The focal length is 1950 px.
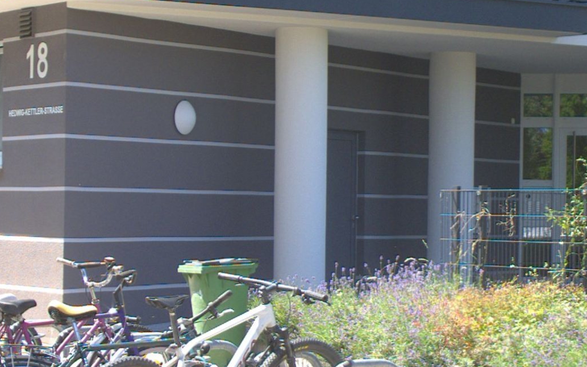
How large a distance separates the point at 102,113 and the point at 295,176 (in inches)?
105

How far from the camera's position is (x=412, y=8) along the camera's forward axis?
20.3 metres

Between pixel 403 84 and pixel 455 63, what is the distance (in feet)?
2.47

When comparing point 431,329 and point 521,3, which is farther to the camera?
point 521,3

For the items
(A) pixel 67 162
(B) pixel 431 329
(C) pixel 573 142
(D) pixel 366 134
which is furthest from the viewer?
(C) pixel 573 142

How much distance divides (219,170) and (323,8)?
210 cm

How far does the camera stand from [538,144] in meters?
27.3

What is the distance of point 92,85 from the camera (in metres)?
19.1

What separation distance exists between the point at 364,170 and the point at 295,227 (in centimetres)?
288

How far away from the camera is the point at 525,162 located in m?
27.0

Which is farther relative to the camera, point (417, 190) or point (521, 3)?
point (417, 190)

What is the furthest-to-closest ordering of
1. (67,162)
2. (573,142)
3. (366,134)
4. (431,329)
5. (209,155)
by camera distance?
(573,142)
(366,134)
(209,155)
(67,162)
(431,329)

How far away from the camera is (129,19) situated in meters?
19.5

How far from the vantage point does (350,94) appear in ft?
76.1

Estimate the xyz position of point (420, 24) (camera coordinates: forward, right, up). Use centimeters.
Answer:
(2132, 139, 172)

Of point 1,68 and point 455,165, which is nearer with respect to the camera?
point 1,68

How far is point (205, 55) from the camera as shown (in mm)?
20667

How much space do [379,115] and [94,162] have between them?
5.52m

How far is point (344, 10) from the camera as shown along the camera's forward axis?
2060cm

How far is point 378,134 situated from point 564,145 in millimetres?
8994

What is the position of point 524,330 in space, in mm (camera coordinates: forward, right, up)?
(13975, 1656, -1049)

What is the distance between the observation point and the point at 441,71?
985 inches

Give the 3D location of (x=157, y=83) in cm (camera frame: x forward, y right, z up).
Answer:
(1994, -139, 101)
